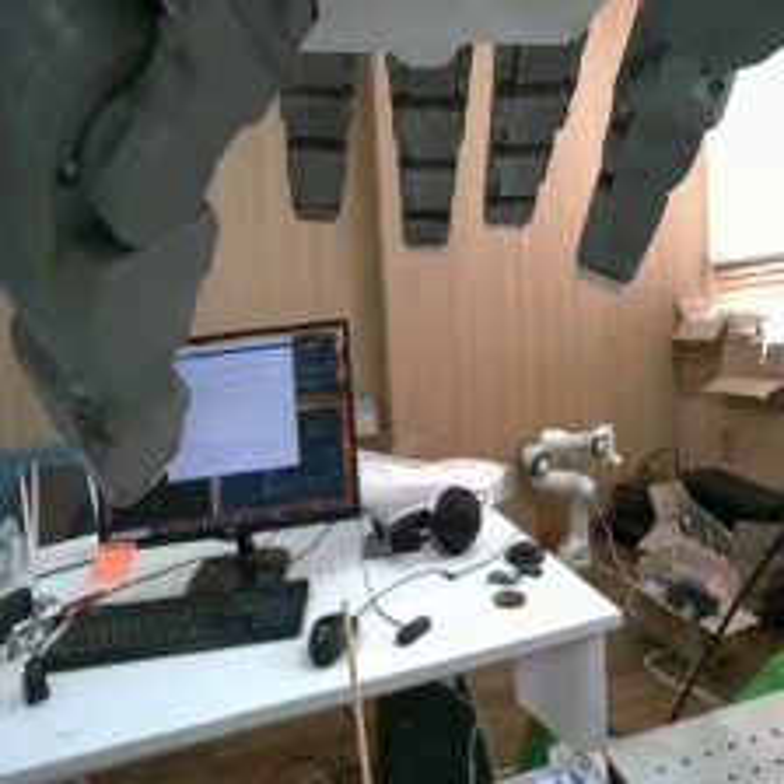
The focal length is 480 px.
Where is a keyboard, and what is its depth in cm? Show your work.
Pixel: (271, 610)
Edge pixels: (55, 642), (301, 608)
Size in pixels = sqrt((301 - 55)**2 + (642 - 608)**2) = 248 px
Physical size ~ 42.6 cm
Depth = focal length * physical size / size in pixels = 480 * 42.6 / 248 = 82.5 cm
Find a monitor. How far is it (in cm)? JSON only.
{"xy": [267, 439], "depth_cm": 101.2}
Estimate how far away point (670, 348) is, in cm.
310.0
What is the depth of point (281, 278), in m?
2.687
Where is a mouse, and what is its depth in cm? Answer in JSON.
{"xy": [327, 642], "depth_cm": 73.0}
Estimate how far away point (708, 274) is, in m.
3.154
